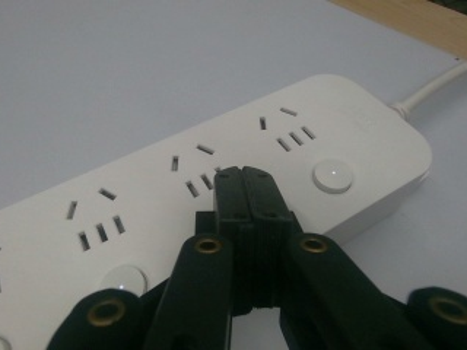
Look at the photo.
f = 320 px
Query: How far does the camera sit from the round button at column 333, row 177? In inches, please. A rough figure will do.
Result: 5 inches.
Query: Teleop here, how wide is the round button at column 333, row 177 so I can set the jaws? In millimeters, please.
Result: 15 millimeters.
